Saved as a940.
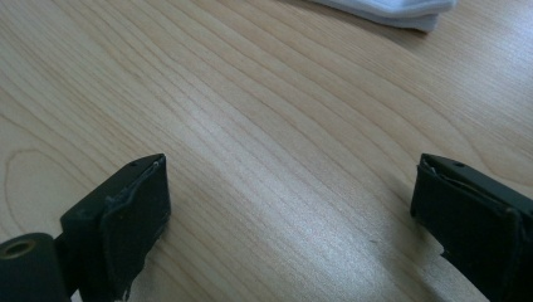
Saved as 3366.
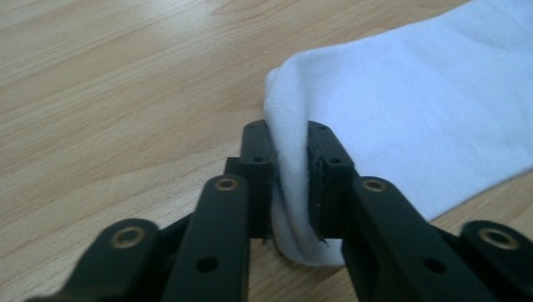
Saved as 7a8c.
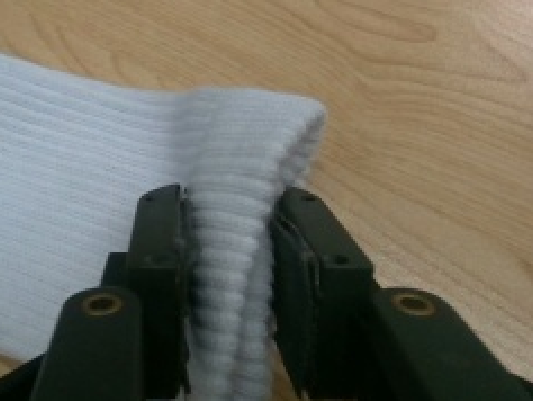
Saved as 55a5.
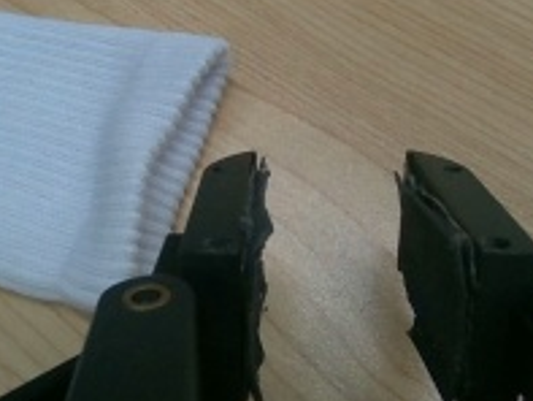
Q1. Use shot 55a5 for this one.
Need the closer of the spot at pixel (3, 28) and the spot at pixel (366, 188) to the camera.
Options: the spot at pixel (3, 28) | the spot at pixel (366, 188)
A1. the spot at pixel (366, 188)

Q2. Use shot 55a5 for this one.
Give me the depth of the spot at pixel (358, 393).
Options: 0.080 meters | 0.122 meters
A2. 0.122 meters

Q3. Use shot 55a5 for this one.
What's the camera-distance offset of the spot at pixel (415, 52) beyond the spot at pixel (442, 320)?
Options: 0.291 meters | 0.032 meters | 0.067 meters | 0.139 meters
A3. 0.067 meters

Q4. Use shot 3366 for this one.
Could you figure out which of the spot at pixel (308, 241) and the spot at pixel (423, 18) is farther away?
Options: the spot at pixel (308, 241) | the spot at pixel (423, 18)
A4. the spot at pixel (423, 18)

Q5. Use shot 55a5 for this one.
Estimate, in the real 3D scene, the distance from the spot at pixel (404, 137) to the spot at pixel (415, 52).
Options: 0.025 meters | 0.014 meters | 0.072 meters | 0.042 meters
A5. 0.025 meters

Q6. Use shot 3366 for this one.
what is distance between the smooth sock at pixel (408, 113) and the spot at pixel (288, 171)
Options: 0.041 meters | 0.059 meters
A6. 0.059 meters

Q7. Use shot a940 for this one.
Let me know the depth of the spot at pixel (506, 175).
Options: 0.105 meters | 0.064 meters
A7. 0.105 meters

